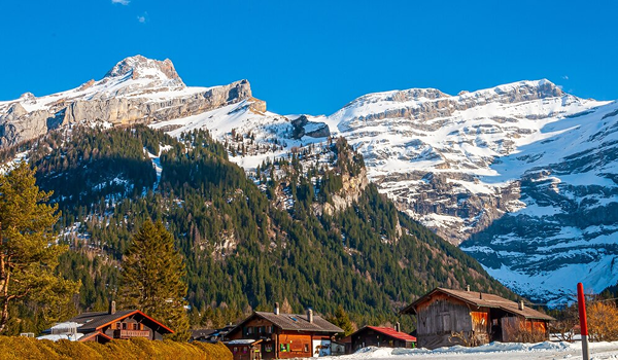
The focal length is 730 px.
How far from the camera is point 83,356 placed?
115ft

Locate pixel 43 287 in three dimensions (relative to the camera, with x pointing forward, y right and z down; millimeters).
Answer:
(40375, -14636, 5940)

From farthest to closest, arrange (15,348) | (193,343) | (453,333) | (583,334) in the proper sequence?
(453,333), (193,343), (15,348), (583,334)

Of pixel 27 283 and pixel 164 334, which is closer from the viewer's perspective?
pixel 27 283

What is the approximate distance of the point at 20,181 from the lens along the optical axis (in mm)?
42188

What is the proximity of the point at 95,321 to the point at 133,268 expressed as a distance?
6.18 metres

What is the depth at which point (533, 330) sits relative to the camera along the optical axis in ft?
226

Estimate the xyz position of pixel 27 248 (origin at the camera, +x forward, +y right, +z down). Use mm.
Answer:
(40281, -15510, 3771)

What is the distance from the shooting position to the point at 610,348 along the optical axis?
47438 mm

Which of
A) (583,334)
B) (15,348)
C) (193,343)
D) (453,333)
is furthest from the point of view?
(453,333)

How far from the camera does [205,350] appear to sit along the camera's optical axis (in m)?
52.2

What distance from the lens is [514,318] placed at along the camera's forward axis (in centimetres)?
6919

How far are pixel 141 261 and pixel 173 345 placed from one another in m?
25.0

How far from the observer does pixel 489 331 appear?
7019cm

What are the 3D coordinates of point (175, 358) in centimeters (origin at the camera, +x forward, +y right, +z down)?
(4459, -813, 1089)

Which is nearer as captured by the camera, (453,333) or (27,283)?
(27,283)

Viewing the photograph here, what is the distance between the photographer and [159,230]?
239 feet

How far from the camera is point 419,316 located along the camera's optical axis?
73625 mm

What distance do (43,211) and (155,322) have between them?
90.4 feet

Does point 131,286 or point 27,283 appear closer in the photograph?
point 27,283

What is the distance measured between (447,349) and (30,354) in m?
36.6

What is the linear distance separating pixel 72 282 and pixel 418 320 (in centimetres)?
4095

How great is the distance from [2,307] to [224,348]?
69.2 feet
